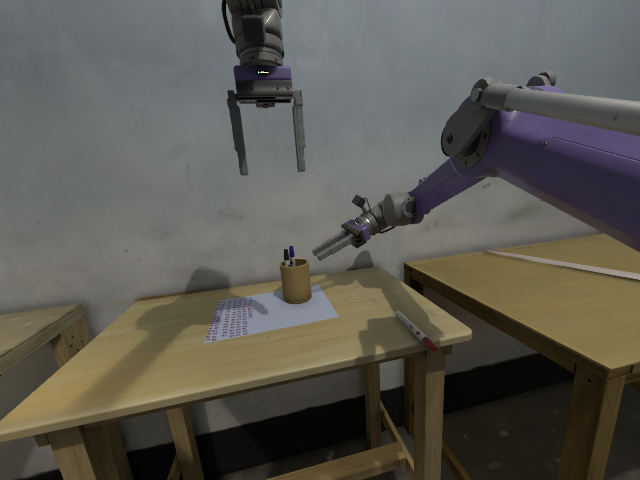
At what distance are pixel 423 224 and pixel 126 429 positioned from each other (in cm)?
124.7

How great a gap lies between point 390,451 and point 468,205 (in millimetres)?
889

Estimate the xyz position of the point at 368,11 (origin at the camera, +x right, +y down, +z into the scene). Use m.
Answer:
(0.144, -0.679, 0.748)

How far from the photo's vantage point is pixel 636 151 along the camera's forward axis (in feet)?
0.539

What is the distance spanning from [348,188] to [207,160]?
1.449 feet

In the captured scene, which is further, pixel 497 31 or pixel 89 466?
pixel 497 31

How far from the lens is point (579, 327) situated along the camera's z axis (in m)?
0.485

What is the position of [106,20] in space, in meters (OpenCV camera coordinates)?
(-0.533, -0.548, 0.629)

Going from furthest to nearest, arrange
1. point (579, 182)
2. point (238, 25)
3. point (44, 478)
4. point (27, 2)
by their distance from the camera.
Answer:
point (44, 478) > point (27, 2) > point (238, 25) > point (579, 182)

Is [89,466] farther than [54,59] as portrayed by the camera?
No

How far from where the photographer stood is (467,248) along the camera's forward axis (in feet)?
3.240

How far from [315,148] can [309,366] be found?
24.45 inches

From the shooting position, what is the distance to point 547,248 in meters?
0.969

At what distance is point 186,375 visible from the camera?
438mm

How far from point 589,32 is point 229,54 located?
1.267 meters

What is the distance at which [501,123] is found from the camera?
0.256m

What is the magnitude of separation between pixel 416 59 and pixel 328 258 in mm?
702

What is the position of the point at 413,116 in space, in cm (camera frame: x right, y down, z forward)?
(31.1, -41.1, 83.9)

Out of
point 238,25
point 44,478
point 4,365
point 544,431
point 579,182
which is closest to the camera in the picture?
point 579,182

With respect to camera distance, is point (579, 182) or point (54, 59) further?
point (54, 59)

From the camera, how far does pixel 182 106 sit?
69.8 cm

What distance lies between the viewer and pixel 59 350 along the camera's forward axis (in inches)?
26.02

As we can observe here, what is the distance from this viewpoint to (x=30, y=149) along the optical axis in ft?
2.128
